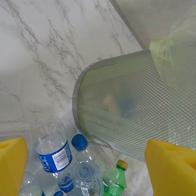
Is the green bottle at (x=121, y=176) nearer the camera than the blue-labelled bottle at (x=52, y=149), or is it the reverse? the blue-labelled bottle
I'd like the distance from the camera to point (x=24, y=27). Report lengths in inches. 10.6 inches
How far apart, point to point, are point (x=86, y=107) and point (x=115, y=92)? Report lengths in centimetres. 7.3 centimetres
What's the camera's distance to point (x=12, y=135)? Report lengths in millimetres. 208 millimetres
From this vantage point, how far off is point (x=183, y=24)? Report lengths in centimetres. 21.6 centimetres
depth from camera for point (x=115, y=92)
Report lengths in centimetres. 27.5 centimetres
